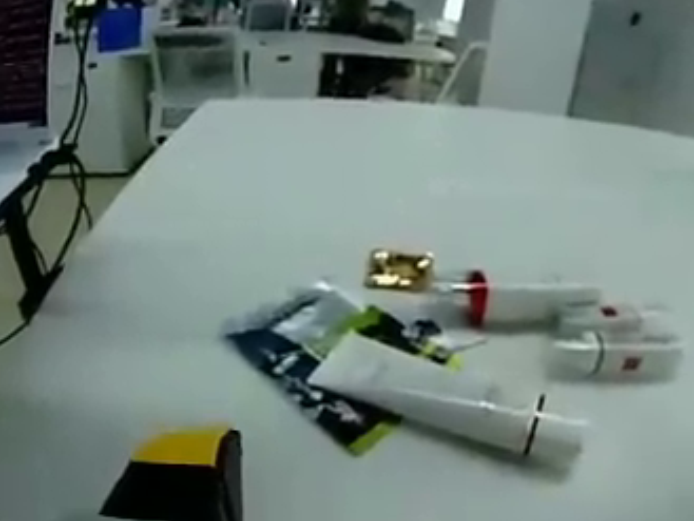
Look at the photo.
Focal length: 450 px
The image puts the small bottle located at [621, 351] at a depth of 302mm.
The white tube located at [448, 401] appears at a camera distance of 277mm.
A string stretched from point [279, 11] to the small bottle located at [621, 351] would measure 4211mm.
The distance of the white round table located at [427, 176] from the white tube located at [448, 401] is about 462mm.
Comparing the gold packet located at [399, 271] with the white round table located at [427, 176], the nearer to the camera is the gold packet.
